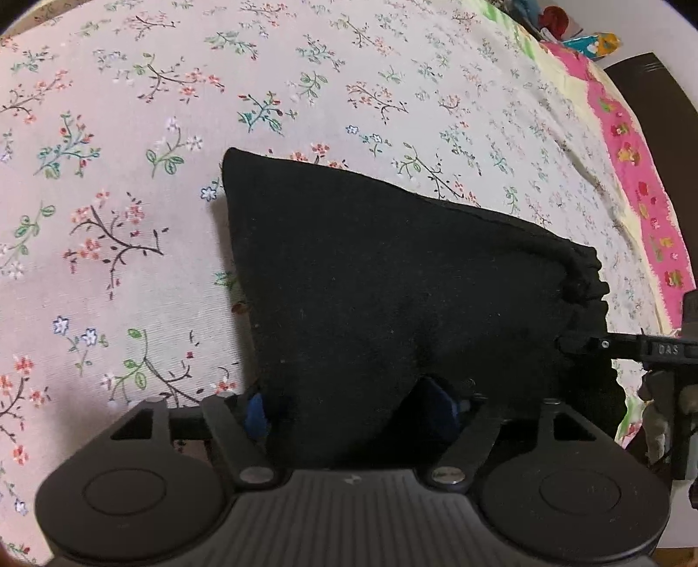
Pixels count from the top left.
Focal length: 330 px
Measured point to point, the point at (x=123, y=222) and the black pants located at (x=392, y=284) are 13.2 centimetres apart.
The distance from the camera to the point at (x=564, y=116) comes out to 48.5 centimetres.
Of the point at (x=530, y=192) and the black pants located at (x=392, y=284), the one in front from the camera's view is the black pants located at (x=392, y=284).
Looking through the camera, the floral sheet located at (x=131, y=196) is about 12.4 centimetres away.
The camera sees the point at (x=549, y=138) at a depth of 42.6 centimetres.
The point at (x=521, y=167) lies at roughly 31.5 centimetres from the camera.
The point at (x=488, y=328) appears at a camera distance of 17.2 centimetres.
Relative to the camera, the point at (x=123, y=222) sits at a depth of 12.2 centimetres.
